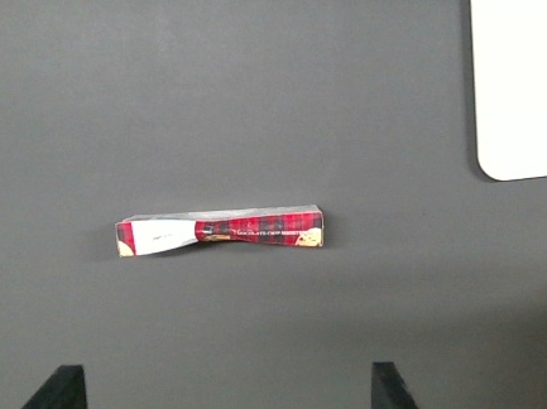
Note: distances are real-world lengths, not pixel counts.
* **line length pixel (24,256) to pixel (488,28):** 656 millimeters
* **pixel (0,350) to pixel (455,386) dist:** 625 millimeters
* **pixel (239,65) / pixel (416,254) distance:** 332 millimeters
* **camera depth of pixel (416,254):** 643 millimeters
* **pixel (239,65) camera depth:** 607 millimeters
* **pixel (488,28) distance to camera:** 600 millimeters
